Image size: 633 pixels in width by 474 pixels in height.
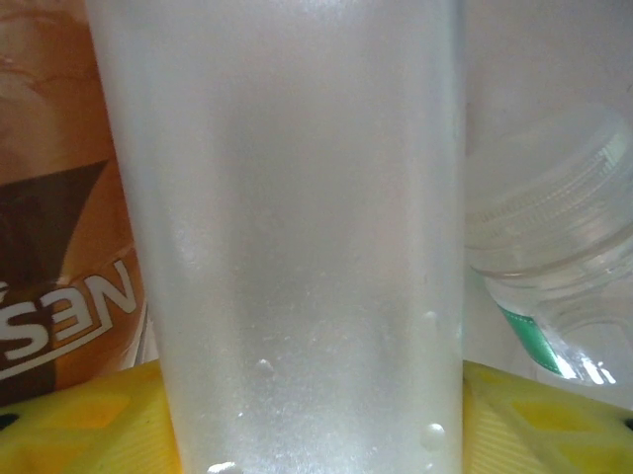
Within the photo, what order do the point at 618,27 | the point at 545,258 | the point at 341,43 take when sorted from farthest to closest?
the point at 618,27 → the point at 545,258 → the point at 341,43

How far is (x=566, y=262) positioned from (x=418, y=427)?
0.137 ft

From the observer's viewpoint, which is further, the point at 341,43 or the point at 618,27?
the point at 618,27

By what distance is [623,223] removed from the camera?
0.233 ft

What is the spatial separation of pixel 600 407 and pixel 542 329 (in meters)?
0.02

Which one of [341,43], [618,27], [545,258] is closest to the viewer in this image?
[341,43]

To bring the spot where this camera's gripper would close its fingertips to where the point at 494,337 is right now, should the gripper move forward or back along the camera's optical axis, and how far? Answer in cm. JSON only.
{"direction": "forward", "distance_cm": 3.2}

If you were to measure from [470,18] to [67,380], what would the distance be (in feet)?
0.41

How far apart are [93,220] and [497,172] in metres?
0.10

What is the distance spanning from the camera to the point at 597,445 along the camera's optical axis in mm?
58

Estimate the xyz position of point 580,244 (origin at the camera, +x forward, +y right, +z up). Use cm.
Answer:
(7.2, 5.0, -0.1)

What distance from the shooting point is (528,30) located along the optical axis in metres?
0.10

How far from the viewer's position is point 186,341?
63mm

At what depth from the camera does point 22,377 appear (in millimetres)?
67

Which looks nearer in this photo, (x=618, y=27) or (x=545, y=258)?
(x=545, y=258)

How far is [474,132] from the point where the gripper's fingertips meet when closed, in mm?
79

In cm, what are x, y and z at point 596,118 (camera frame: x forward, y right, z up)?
(11.1, 8.1, 3.4)

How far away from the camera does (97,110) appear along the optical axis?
6.5 cm

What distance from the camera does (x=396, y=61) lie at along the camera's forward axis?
5.4 cm

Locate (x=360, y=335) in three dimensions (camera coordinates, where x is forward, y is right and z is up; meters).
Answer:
(0.062, 0.007, -0.016)

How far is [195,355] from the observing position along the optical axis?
63 millimetres

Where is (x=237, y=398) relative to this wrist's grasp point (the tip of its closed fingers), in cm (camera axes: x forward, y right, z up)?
(-3.1, -1.4, 0.7)

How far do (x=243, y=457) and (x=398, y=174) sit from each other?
0.05m

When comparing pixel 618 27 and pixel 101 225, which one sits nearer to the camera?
pixel 101 225

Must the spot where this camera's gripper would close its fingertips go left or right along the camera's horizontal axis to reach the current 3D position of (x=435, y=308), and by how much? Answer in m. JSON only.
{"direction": "right", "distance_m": 0.019}

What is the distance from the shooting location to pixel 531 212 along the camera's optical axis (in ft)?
0.23

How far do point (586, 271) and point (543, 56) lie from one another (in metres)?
0.07
